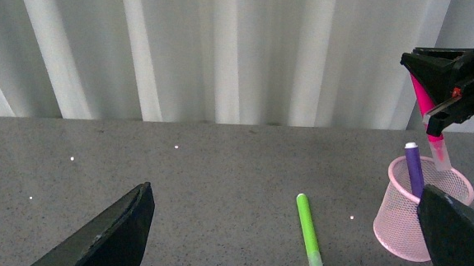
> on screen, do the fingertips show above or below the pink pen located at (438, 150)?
below
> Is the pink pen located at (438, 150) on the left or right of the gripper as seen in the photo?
right
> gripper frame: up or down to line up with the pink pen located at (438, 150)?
down
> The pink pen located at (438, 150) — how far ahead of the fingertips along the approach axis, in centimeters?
21.5 cm
